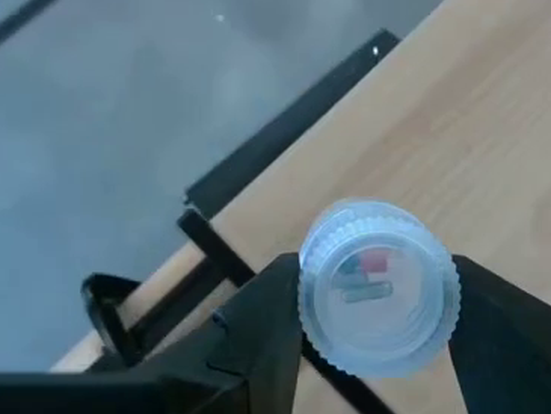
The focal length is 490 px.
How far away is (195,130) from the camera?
140.5 cm

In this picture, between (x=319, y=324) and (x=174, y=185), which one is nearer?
(x=319, y=324)

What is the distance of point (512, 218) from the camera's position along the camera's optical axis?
0.781 ft

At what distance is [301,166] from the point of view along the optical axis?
267 mm

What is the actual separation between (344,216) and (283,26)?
4.743ft

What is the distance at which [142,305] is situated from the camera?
40.4 cm

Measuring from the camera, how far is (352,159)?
0.263 m

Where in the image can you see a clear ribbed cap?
(378, 289)

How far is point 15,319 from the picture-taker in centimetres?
136.4

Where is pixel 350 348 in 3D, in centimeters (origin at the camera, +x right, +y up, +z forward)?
(1.5, -2.7, 9.4)

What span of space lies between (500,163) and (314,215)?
0.102 meters

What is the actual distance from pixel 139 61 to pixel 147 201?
439mm

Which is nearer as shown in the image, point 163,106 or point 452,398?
point 452,398

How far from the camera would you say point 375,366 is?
0.093m

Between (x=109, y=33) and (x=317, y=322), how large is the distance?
1.631m

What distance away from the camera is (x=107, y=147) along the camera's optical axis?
56.76 inches

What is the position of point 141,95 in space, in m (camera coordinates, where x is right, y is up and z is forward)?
(-0.383, 0.322, 1.466)

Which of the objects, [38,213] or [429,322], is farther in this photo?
[38,213]
